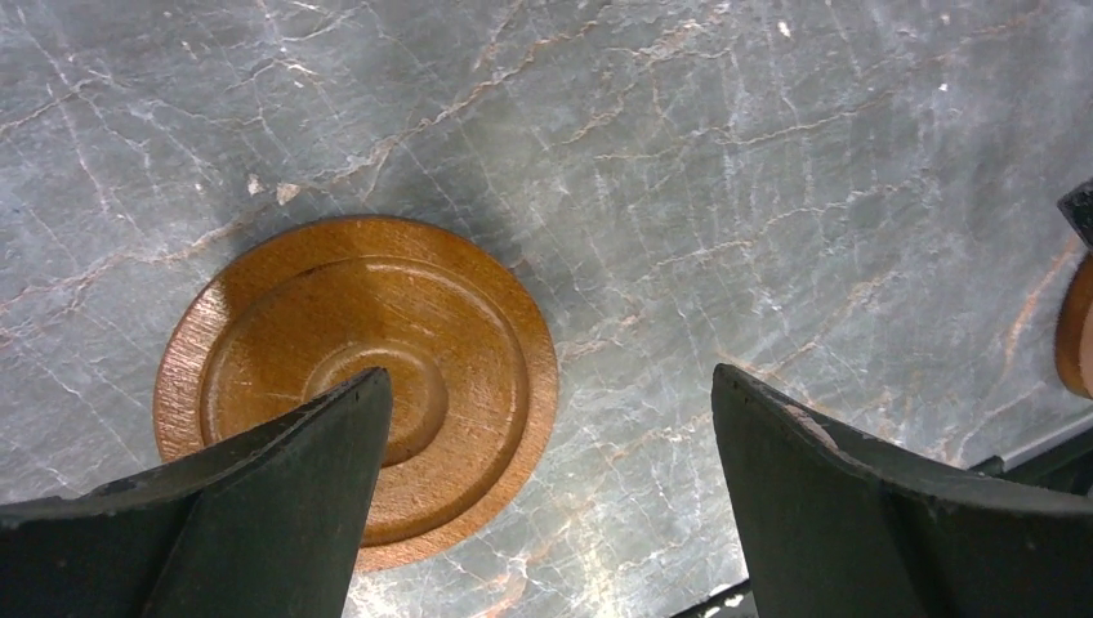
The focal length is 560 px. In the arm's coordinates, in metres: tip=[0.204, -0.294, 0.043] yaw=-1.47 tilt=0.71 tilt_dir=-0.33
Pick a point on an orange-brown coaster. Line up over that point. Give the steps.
Orange-brown coaster: pixel (362, 292)
Going straight down, the gripper lands at: (518, 349)
Gap right in the picture ≈ -0.045 m
Gap up in the picture ≈ 0.023 m
Picture right, in the arm's axes = (cos(yaw), sin(yaw)) = (cos(-1.47), sin(-1.47)) = (0.101, -0.995)
Picture up, in the arm's axes = (-sin(yaw), cos(yaw)) = (0.995, 0.101)
Move = gap right × picture right + gap up × picture up = -0.045 × (0.101, -0.995) + 0.023 × (0.995, 0.101) = (0.018, 0.047) m
Goal = tip + move = (0.204, -0.294) + (0.018, 0.047) = (0.222, -0.247) m
Distance to move = √(0.018² + 0.047²) = 0.050 m
Lined up to begin with (within 0.02 m)? 0.050 ≥ 0.02, so no
